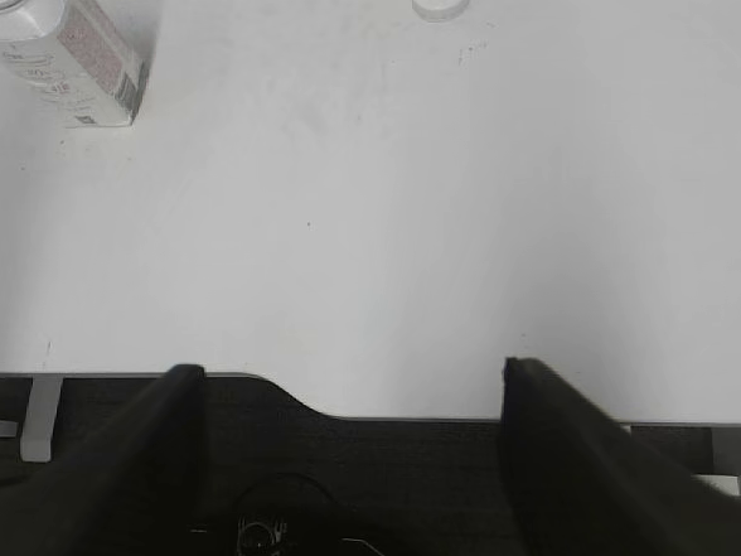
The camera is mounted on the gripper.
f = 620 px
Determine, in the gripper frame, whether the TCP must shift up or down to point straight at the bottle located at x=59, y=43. Up.
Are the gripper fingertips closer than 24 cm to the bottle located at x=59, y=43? Nope.
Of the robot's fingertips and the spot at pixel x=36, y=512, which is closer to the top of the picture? The robot's fingertips.
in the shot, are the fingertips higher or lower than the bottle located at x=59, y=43 Lower.
